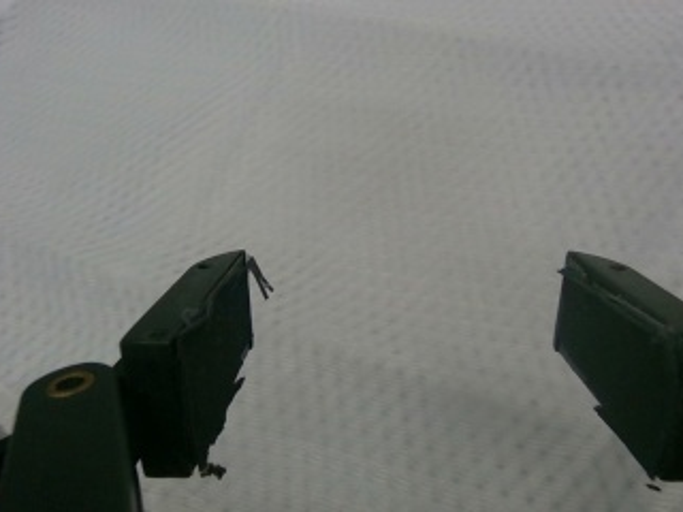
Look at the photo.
- What's the spatial distance between the point at (144,165) and the point at (112,222) in millimeters? Just the number.
= 31
- Depth to the point at (323,233), please. (Unit: millimeters) Just the number.
= 186
- Now find how far the point at (323,233) is from the point at (355,131). (Unit: millimeters) Just the number.
= 52
- Would the point at (107,156) be more than 100 millimetres from the camera in this shot?
= yep
